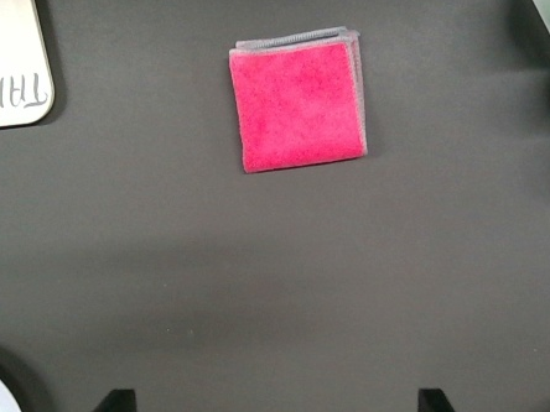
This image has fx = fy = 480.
> Looking at this photo, what's the depth of pixel <497, 17>, in meters? Format: JSON
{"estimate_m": 0.451}
> Camera-to-pixel <118, 55> range, in meters? Format: JSON
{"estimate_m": 0.486}
> What distance is pixel <229, 271> from the camera at, in meters? Format: JSON
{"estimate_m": 0.518}
> Could you tell me how far apart pixel <395, 318> and pixel <522, 110> really are, in meters? Format: JSON
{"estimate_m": 0.248}
> Which one's further back, pixel <20, 291> or pixel <257, 118>? Format: JSON
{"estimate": "pixel <20, 291>"}
> Need depth of pixel <395, 318> from the camera. In meters, please. Format: JSON
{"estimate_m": 0.511}
> Can you estimate how far pixel <257, 118> is from pixel <20, 291>, in meters? Format: JSON
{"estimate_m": 0.331}
